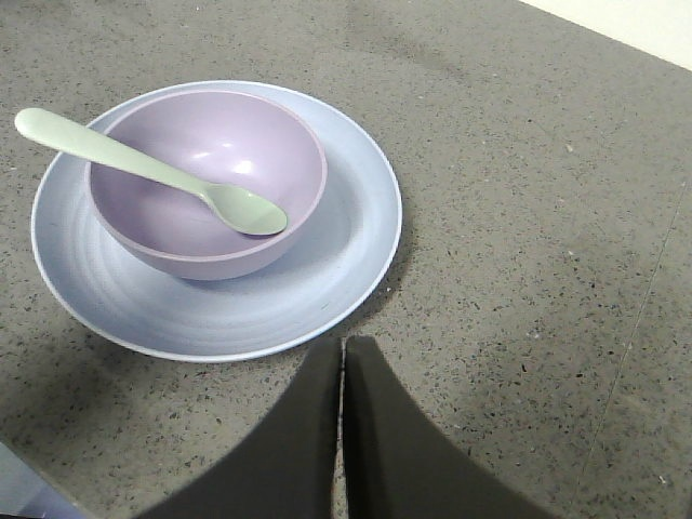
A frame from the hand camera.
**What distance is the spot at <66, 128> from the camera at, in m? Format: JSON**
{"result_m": 0.293}

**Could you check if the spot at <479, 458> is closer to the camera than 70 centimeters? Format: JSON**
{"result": true}

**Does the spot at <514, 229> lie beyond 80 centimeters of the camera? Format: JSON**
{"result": false}

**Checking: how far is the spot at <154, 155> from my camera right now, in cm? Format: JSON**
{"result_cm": 35.6}

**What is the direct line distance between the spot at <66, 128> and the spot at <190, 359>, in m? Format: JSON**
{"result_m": 0.144}

